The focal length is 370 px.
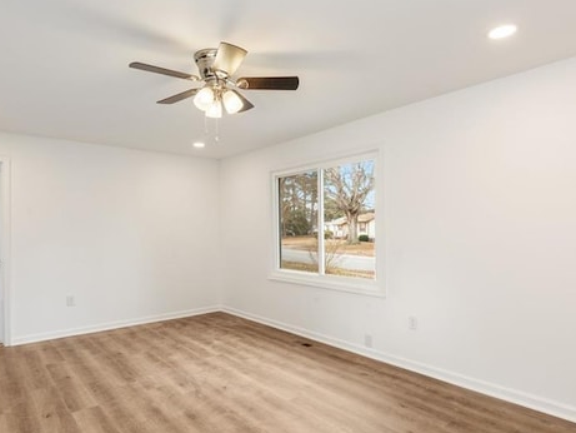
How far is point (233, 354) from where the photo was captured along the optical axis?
3.86m

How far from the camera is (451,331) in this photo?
127 inches

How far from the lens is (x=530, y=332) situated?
2807 mm

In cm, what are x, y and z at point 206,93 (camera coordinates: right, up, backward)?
(-52, 78, -232)

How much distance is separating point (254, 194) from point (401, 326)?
109 inches

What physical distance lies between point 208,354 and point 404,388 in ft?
6.46

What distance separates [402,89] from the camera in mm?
3172

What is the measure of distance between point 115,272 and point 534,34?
4.98 metres

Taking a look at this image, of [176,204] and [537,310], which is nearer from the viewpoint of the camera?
[537,310]

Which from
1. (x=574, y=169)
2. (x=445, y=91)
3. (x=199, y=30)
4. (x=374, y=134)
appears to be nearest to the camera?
(x=199, y=30)

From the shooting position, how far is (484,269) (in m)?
3.05

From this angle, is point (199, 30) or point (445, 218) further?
point (445, 218)

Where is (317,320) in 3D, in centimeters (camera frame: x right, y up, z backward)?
(35, -125, -441)

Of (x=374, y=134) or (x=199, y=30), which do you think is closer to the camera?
(x=199, y=30)

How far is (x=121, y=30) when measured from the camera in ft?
6.92

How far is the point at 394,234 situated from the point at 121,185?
3.66 m

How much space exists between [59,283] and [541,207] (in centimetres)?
506

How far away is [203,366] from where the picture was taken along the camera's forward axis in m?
3.53

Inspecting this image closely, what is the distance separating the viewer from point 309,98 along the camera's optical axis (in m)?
3.30

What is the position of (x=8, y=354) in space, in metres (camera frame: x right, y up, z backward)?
(-3.00, -1.48, -3.74)

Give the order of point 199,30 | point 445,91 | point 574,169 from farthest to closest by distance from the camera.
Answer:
point 445,91
point 574,169
point 199,30

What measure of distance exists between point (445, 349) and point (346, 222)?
1653 millimetres

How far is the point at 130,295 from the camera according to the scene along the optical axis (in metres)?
5.01
